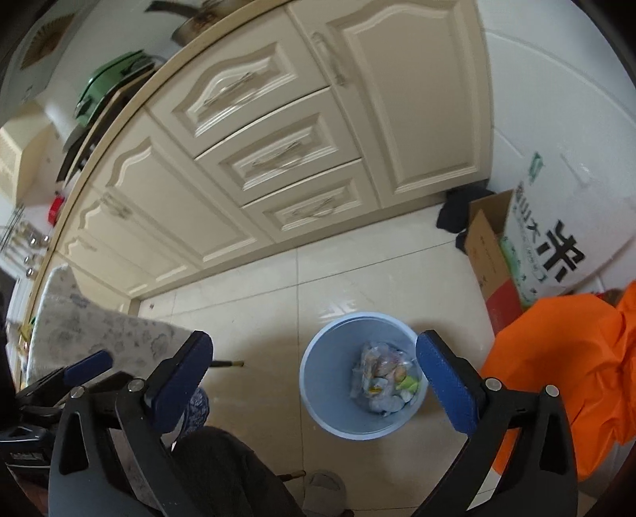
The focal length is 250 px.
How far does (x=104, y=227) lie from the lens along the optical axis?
2.371 feet

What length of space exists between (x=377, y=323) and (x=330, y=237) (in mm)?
485

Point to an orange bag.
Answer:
(564, 370)

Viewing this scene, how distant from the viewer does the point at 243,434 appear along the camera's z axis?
2.165 ft

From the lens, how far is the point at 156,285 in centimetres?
112.8

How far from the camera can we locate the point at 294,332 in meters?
0.790

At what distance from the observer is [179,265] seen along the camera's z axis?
0.994 meters

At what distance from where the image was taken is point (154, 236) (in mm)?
807

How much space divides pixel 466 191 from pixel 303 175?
52.9 centimetres

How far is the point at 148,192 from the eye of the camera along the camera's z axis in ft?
2.055

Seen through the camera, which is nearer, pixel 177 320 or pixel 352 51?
pixel 352 51

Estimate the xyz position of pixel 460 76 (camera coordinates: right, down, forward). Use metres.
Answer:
(0.342, -0.428, 0.365)

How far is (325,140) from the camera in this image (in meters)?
0.551

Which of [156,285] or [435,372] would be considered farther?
[156,285]

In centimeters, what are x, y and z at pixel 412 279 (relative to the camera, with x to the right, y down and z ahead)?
(30.8, 5.4, 70.9)

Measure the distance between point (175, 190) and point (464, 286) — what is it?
0.907m

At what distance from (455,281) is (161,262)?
3.771ft

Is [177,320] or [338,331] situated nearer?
[338,331]
